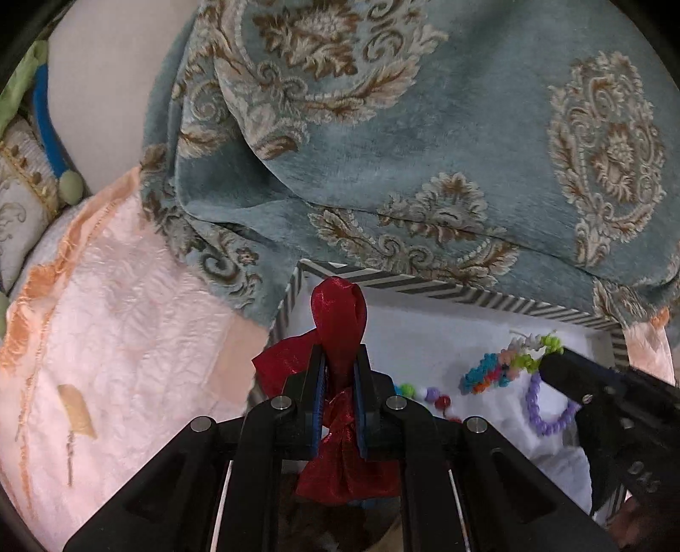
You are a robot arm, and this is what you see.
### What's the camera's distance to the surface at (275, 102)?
The depth is 15.2 cm.

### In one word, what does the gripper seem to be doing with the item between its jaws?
Grasping

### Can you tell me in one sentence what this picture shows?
A black gripper holds a red fabric bow over a white-lined box with colorful beaded bracelets, beside a patterned teal cloth and a peach bedspread.

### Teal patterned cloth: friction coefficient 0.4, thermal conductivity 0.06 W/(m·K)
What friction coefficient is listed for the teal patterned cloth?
0.4

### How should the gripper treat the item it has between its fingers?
Grip gently, avoid tearing the fabric

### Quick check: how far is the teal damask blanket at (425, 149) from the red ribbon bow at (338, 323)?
Around 15.3 cm.

